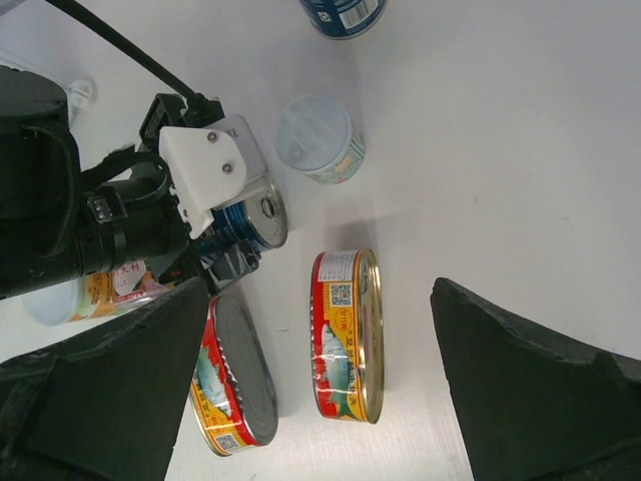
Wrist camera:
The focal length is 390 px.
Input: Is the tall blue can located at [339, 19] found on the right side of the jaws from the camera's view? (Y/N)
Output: Y.
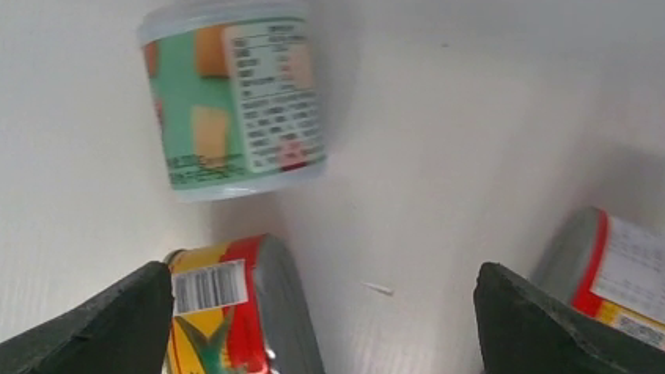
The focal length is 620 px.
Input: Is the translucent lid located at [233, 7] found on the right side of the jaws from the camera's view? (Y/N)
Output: N.
